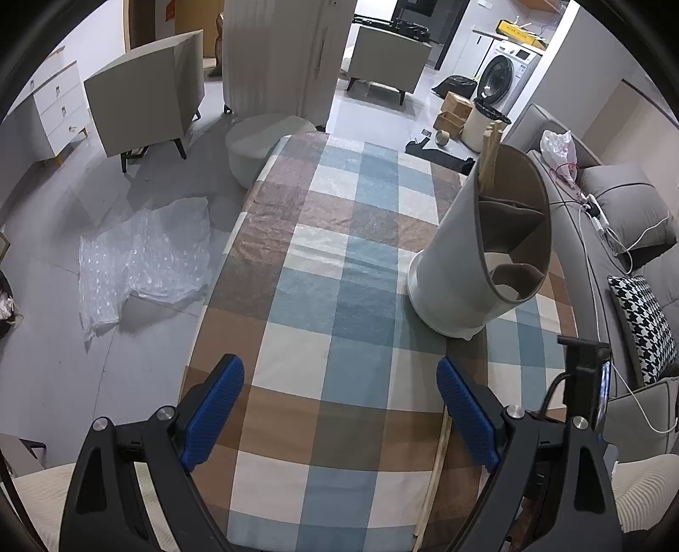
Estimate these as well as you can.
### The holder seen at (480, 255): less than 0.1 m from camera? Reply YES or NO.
NO

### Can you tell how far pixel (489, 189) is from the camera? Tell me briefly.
Roughly 0.170 m from the viewpoint.

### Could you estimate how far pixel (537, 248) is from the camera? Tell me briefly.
Its depth is about 0.201 m.

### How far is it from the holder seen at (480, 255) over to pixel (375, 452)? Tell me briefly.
roughly 0.189 m

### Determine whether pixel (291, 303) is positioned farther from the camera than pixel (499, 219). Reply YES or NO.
YES

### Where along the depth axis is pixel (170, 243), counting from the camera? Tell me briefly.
0.602 m or so.

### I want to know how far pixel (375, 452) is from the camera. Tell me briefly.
Estimated at 0.205 m.

